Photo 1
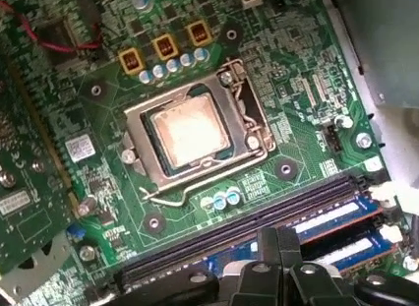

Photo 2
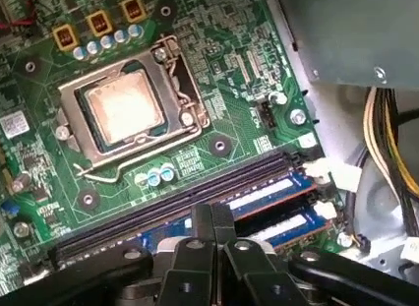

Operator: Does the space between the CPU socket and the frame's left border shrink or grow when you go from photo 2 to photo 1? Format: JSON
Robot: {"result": "grow"}
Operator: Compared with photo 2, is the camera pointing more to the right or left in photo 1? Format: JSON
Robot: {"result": "left"}
